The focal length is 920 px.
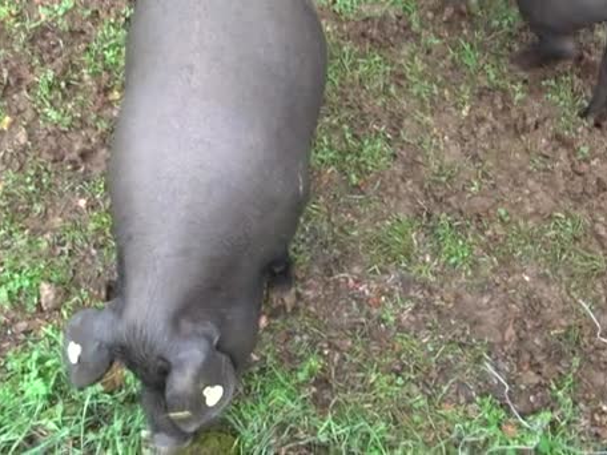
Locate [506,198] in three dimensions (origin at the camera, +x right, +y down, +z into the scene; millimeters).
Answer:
(911, -128, 4086)

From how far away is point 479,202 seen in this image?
13.3 feet

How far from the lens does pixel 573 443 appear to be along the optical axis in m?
3.59

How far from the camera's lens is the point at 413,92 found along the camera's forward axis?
14.2 feet

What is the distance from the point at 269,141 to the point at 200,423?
103 cm

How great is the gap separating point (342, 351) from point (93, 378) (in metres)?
1.20

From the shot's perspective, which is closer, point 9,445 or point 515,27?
point 9,445

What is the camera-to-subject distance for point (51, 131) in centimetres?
418

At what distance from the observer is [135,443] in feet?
11.3

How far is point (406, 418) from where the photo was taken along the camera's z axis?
11.9 feet

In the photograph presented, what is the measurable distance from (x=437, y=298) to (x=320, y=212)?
2.09ft

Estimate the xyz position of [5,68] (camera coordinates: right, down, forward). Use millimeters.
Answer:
(-1376, -736, 4301)

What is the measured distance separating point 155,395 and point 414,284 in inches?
54.1

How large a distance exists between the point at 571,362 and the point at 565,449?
0.38 metres

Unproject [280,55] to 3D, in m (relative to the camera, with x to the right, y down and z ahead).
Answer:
(-0.09, -0.64, 3.39)

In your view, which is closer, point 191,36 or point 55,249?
point 191,36

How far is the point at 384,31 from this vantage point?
446 centimetres

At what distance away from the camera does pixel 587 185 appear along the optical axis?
4111mm

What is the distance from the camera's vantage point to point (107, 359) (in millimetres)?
2843

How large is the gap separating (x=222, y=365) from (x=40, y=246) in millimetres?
1390

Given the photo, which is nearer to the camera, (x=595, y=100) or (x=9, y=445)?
(x=9, y=445)
